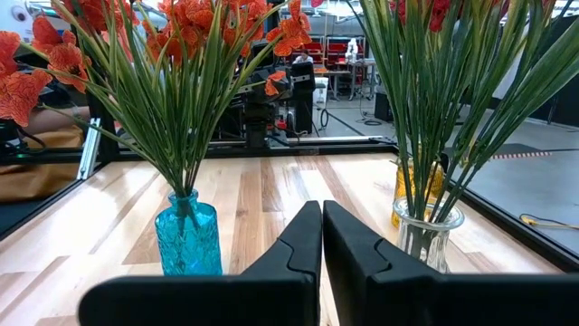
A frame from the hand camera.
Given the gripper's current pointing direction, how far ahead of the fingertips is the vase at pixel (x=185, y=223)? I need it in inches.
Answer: Roughly 6.1 inches.
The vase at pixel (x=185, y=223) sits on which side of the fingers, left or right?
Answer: I'm going with left.
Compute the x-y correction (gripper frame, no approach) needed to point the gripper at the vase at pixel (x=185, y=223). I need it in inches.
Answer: It's 4.7 inches to the left and 3.9 inches down in the gripper's frame.
